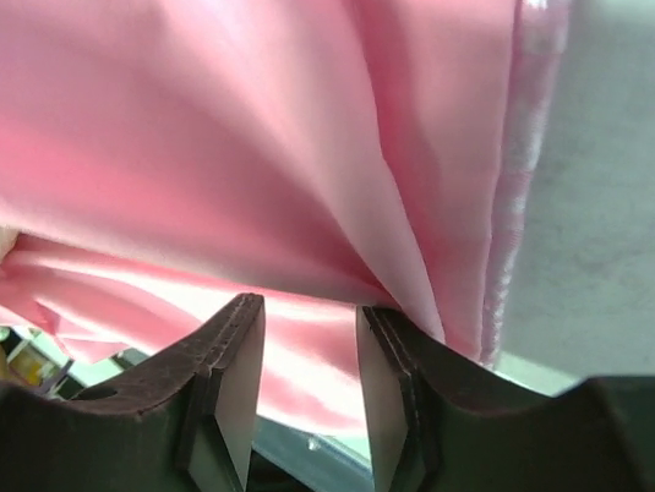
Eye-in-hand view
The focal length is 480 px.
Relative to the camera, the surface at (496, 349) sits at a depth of 14.4 centimeters.
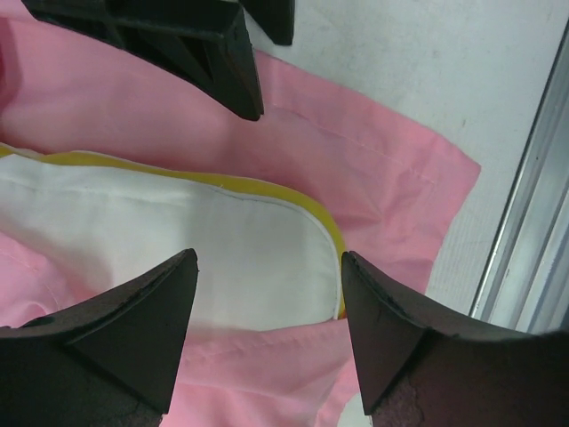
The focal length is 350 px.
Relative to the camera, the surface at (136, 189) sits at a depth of 19.5 centimeters.
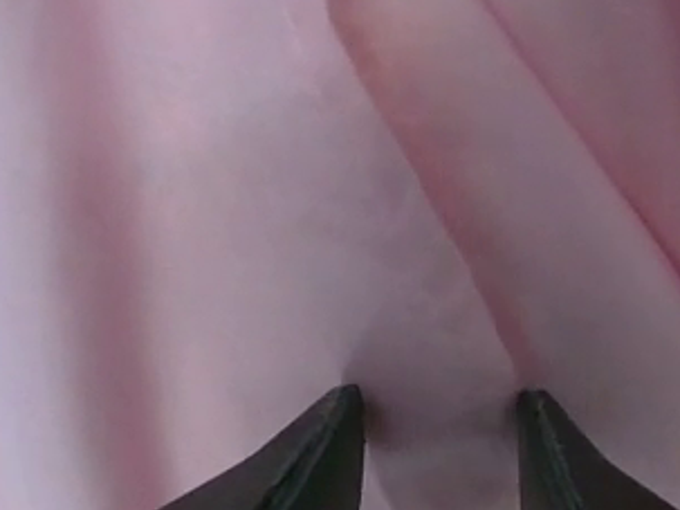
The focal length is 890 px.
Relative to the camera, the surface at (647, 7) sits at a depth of 12.6 centimeters.
